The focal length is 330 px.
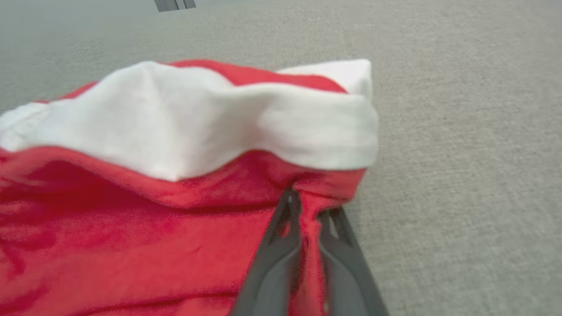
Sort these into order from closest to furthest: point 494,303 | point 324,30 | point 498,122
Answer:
point 494,303, point 498,122, point 324,30

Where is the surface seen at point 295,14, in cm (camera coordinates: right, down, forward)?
(1.4, -12.4, 28.8)

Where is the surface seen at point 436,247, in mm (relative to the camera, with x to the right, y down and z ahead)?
(61, 35, 119)

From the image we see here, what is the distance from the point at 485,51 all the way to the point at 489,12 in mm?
73

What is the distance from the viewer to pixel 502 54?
0.675 ft

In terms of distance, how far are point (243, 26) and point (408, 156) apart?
0.191 meters

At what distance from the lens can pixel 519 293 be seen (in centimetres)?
10.3

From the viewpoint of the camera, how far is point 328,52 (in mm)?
228

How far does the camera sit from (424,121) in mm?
166

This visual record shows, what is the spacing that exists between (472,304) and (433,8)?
0.251m

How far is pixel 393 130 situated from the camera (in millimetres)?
165

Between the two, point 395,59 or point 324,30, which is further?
point 324,30

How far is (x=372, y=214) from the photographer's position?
0.435 ft

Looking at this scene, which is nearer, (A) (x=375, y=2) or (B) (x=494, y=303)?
(B) (x=494, y=303)

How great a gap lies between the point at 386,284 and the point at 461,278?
0.028 metres

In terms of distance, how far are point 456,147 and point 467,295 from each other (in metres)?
0.073

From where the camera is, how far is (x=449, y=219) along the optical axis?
0.413 feet

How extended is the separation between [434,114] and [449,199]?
0.188ft

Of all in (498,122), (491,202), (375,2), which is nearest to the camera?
(491,202)

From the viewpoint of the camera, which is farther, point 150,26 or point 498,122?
point 150,26

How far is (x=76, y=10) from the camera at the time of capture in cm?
62.7

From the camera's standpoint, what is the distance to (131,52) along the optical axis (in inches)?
10.64

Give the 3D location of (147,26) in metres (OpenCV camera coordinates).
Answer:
(-0.120, -0.118, 0.311)
